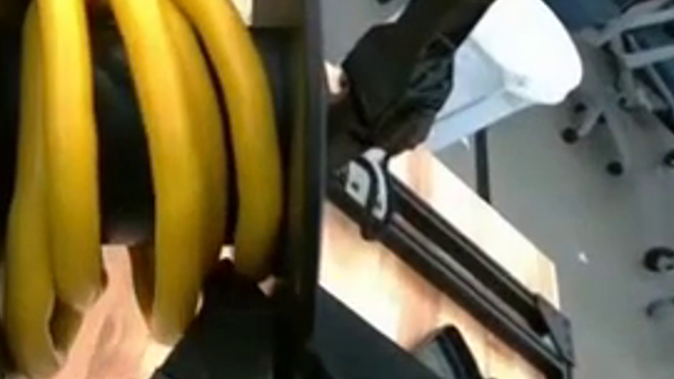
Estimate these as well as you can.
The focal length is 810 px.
viewer distance to point column 43, row 200 = 0.095 meters
point column 625, row 145 compared to point column 552, row 330, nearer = Point column 552, row 330
distance between point column 153, row 360 and point column 640, row 355 = 2.976 meters
d(point column 43, row 200, point column 672, row 243) = 4.239 meters
point column 175, row 148 vs point column 153, row 360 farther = Point column 153, row 360
point column 672, row 243 vs point column 640, row 355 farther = Point column 672, row 243
